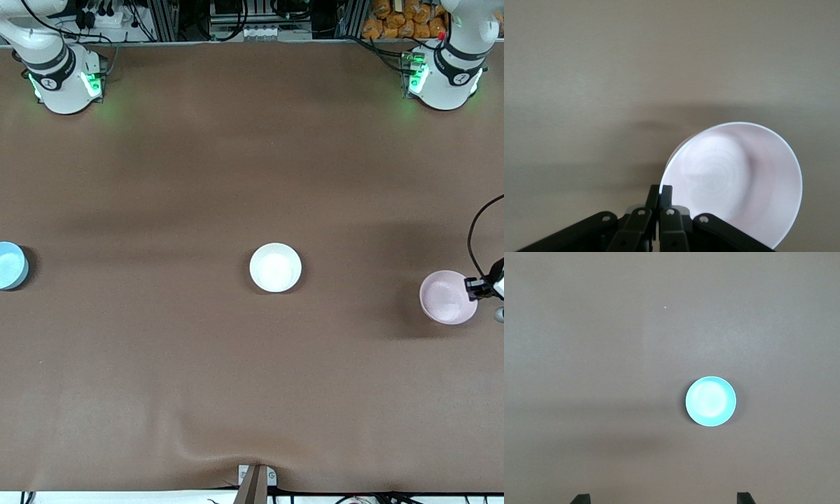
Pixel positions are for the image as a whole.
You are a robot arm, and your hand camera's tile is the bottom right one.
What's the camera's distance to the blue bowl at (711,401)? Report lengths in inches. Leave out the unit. 23.8
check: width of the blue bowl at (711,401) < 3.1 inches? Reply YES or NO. NO.
